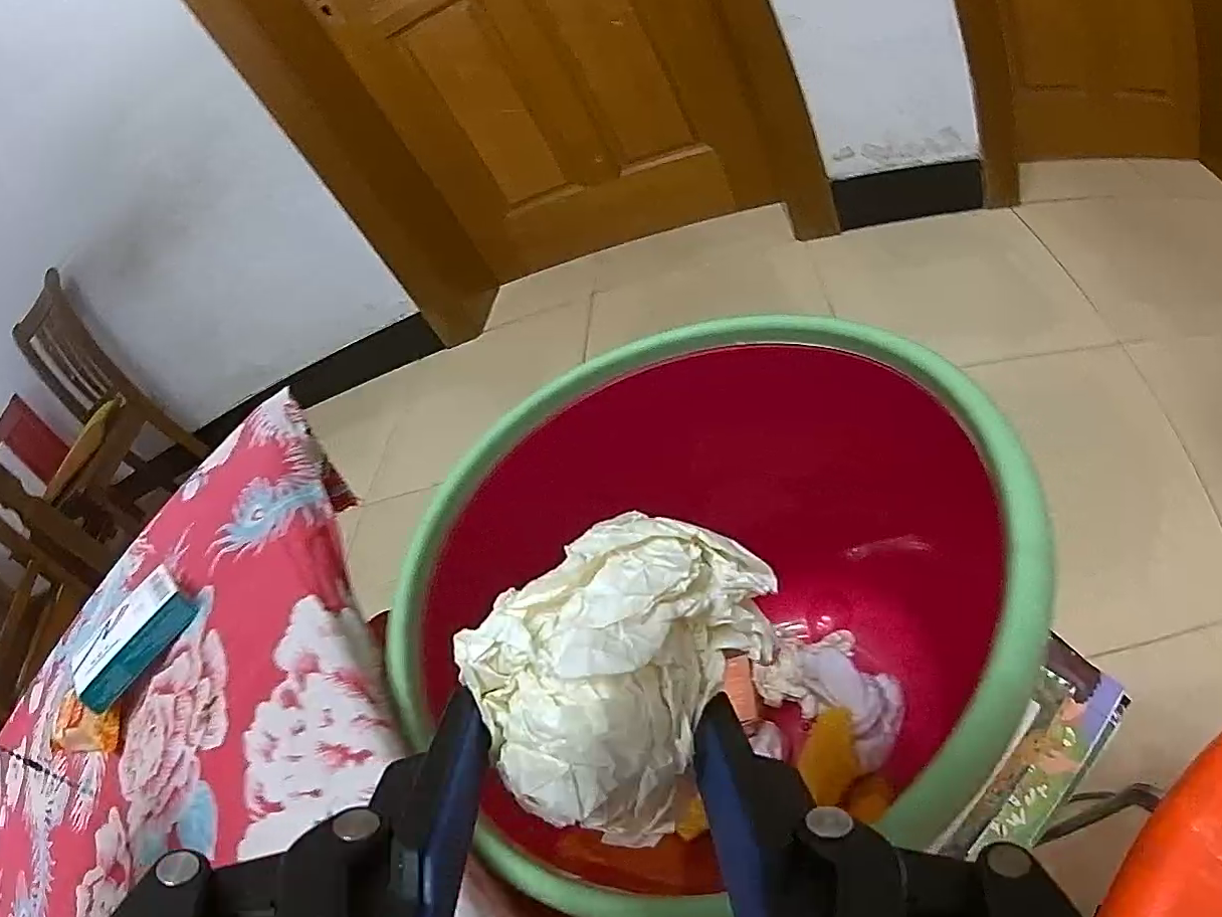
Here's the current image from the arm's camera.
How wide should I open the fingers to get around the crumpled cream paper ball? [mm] Maybe 44 millimeters.
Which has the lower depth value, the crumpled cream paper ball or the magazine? Should be the crumpled cream paper ball.
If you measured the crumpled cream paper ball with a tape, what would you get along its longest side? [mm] Around 64 millimeters, longest side.
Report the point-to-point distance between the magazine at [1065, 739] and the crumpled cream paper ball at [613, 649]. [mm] Looks like 384 millimeters.
